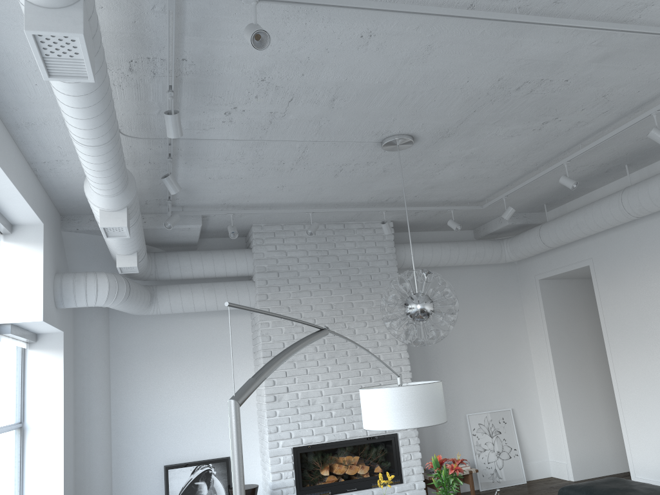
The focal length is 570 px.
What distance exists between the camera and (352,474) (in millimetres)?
5966

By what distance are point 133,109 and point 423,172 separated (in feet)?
8.67

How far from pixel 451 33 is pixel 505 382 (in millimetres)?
5424

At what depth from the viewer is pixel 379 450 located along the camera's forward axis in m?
6.10

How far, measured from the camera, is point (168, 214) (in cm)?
536

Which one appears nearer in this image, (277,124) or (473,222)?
(277,124)

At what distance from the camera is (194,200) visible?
17.3 ft

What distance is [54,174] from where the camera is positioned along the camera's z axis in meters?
4.34

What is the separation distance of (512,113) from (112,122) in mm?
2732

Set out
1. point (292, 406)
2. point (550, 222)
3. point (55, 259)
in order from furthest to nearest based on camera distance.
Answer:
point (550, 222) > point (292, 406) > point (55, 259)

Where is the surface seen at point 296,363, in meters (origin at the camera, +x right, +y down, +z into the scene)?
(-0.36, 1.23, 6.06)

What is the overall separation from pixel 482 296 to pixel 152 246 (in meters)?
4.19

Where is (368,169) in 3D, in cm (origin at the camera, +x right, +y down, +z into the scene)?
(33, -67, 491)

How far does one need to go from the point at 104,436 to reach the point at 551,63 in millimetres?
5296

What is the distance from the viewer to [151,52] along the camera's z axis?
2.88 meters

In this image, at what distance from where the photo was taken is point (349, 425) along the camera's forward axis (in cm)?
606

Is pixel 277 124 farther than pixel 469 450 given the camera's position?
No

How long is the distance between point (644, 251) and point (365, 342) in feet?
9.78

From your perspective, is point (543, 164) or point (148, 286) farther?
point (148, 286)

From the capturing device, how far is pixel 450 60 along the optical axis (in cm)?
325

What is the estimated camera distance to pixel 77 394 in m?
5.71

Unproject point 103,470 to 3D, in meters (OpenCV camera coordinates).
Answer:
(-2.27, 2.24, 5.73)

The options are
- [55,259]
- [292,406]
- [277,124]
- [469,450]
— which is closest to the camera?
[277,124]
